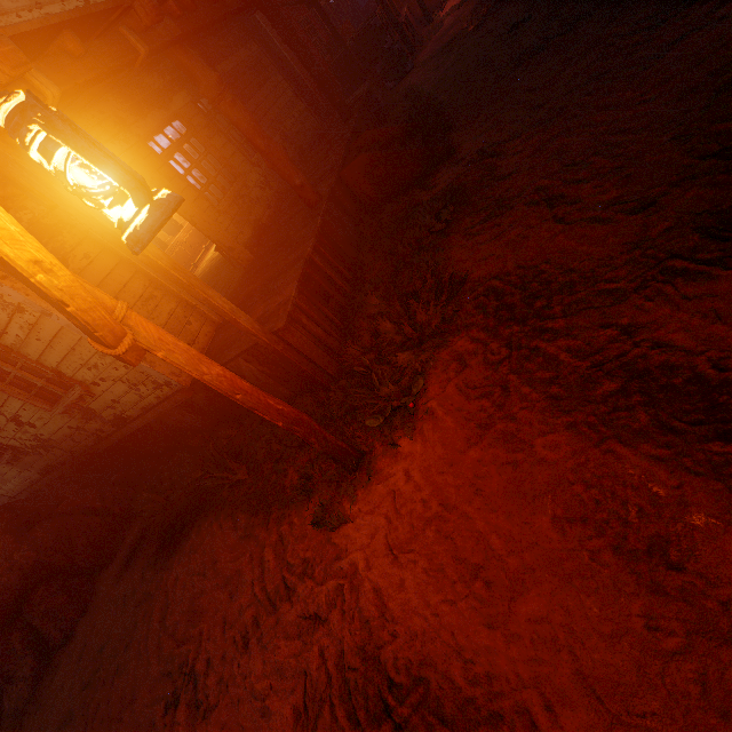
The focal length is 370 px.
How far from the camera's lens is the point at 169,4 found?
409 cm

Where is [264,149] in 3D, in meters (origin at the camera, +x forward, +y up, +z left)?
(5.22, 3.09, 1.44)

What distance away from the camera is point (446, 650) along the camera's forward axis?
6.99ft

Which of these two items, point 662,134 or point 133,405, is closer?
point 662,134

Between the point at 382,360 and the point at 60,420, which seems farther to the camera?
the point at 60,420

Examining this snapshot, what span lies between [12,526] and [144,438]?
2.13 m

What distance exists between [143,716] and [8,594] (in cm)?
358

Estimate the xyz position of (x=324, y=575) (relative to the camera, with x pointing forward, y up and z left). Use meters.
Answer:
(3.01, -1.72, 0.34)

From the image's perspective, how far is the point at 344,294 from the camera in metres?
5.31

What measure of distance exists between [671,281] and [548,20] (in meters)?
7.01

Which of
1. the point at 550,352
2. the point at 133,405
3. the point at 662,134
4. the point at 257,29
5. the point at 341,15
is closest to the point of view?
the point at 550,352

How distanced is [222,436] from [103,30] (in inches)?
190

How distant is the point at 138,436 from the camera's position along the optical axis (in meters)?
6.60

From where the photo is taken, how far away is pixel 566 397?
2.48 metres

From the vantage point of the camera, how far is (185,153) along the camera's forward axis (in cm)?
648

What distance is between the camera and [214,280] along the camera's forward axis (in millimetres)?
8344

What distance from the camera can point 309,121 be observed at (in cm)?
1070

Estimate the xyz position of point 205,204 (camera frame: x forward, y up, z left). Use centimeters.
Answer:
(636, 281, 279)

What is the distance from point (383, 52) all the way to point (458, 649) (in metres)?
15.0

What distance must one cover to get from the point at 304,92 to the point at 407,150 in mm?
8412

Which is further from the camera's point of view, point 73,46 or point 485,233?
point 485,233

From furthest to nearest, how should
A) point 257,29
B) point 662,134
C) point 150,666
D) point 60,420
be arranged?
1. point 257,29
2. point 60,420
3. point 150,666
4. point 662,134

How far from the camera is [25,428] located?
6.58 m
